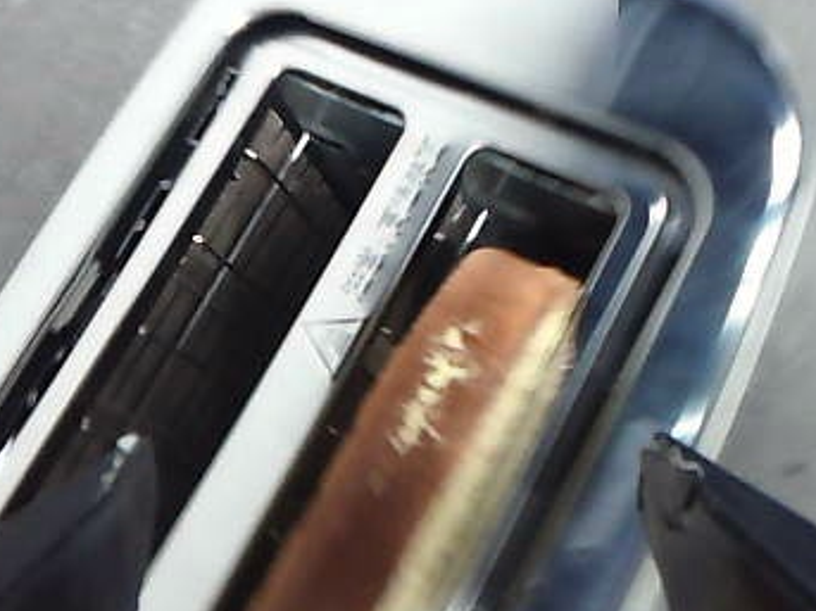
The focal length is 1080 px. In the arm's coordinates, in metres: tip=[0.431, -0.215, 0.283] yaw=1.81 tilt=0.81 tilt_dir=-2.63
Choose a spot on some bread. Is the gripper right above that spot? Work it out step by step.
Bread: at (408, 517)
Going straight down, the gripper lands at: (518, 561)
Offset right in the picture ≈ -0.011 m
Offset up in the picture ≈ 0.003 m
Picture right, in the arm's axes = (cos(yaw), sin(yaw)) = (cos(1.81), sin(1.81)) = (-0.237, 0.972)
Picture up, in the arm's axes = (-sin(yaw), cos(yaw)) = (-0.972, -0.237)
Move = offset right × picture right + offset up × picture up = -0.011 × (-0.237, 0.972) + 0.003 × (-0.972, -0.237) = (0.000, -0.011) m
New position = tip + move = (0.431, -0.215) + (0.000, -0.011) = (0.431, -0.226) m
Distance to move = √(0.000² + (-0.011)²) = 0.011 m
Lined up (within 0.02 m)? 0.011 < 0.02, so yes
